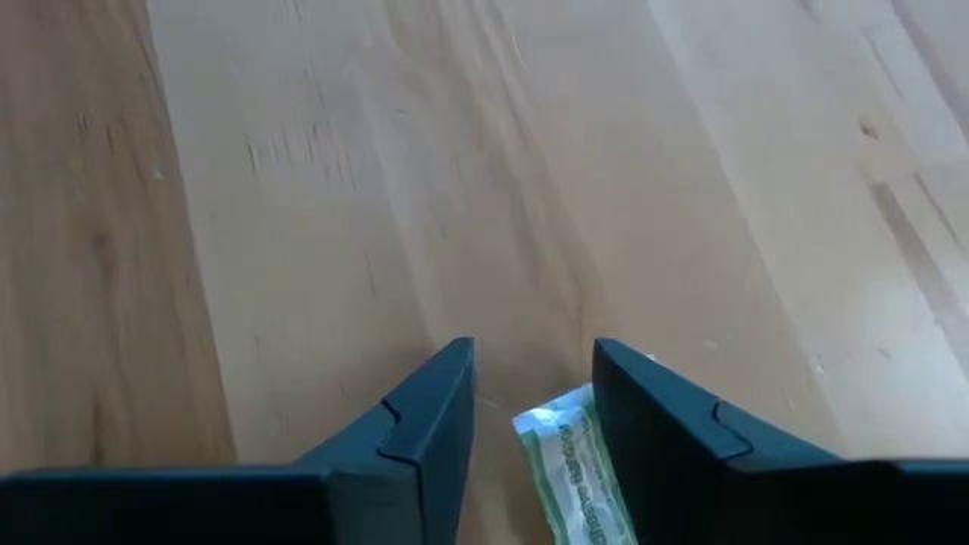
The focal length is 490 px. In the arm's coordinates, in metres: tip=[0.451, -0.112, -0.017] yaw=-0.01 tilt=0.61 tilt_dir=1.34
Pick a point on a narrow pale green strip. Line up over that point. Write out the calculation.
Narrow pale green strip: at (568, 464)
Going straight down, the gripper lands at: (543, 354)
Gap right in the picture ≈ 0.003 m
Gap up in the picture ≈ -0.022 m
Picture right, in the arm's axes = (cos(yaw), sin(yaw)) = (cos(-0.01), sin(-0.01)) = (1.000, -0.010)
Picture up, in the arm's axes = (-sin(yaw), cos(yaw)) = (0.010, 1.000)
Move = gap right * picture right + gap up * picture up = 0.003 * (1.000, -0.010) + (-0.022) * (0.010, 1.000) = (0.003, -0.022) m
Target = tip + move = (0.451, -0.112) + (0.003, -0.022) = (0.454, -0.134) m
Length of the move = sqrt(0.003^2 + (-0.022)^2) = 0.022 m
Lined up to begin with (within 0.02 m)? 0.022 >= 0.02, so no
